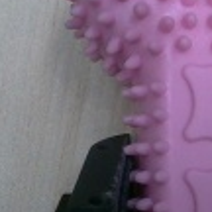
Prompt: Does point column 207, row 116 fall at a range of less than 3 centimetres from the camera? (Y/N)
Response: N

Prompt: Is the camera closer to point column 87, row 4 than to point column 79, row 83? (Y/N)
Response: Y

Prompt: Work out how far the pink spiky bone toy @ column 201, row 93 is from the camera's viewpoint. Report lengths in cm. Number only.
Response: 7.1

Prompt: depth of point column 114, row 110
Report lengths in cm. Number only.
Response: 11.4

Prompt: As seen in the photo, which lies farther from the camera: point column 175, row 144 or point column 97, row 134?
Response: point column 97, row 134

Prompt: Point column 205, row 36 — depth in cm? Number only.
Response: 7.2

